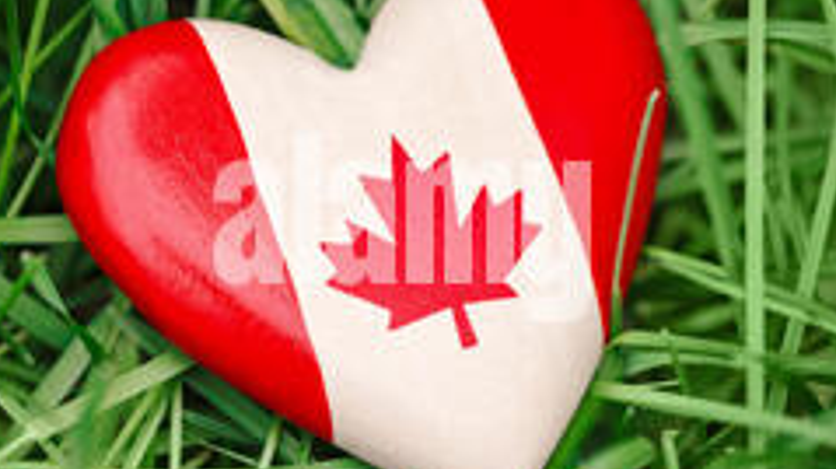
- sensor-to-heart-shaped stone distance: 24 cm
